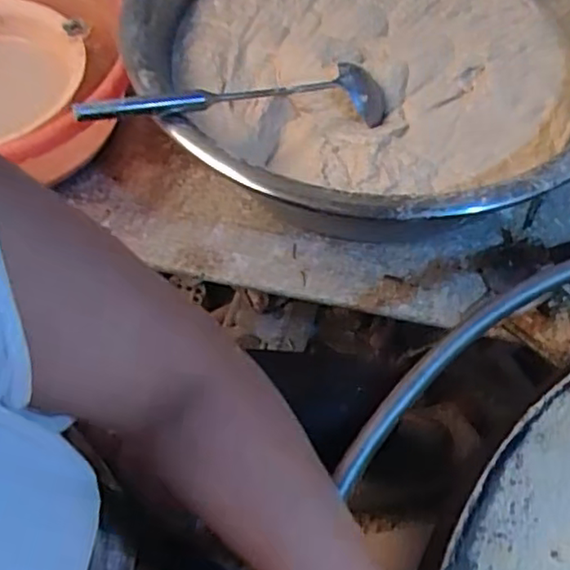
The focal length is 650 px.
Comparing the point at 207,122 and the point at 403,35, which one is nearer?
the point at 207,122

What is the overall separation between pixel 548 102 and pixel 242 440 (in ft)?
2.032

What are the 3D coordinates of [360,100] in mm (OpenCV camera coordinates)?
(87, -213, 745)

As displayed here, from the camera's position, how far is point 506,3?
0.907 meters

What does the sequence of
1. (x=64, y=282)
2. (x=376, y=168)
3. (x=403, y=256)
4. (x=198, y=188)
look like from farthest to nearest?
(x=198, y=188) > (x=403, y=256) > (x=376, y=168) > (x=64, y=282)

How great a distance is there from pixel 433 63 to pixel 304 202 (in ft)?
1.065

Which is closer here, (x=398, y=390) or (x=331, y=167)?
(x=398, y=390)

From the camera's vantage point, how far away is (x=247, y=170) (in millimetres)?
642

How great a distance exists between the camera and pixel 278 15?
0.862m

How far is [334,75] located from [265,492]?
21.55 inches

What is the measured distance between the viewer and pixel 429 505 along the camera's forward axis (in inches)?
45.11

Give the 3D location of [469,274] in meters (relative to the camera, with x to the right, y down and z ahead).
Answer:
(0.222, -0.012, 0.769)

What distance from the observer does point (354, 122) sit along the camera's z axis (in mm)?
769

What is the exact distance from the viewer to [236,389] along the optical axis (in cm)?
34.8

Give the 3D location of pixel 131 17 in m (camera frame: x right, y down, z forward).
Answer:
(-0.178, -0.310, 0.765)

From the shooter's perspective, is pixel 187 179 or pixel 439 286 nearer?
pixel 439 286

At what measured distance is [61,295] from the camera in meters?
0.316

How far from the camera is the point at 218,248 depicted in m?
0.799

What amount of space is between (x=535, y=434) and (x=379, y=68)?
542mm

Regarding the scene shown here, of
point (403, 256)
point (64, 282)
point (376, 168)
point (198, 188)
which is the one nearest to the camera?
point (64, 282)

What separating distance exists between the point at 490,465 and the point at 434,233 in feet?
1.341

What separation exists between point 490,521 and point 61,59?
31.54 inches

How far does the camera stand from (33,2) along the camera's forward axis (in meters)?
0.928
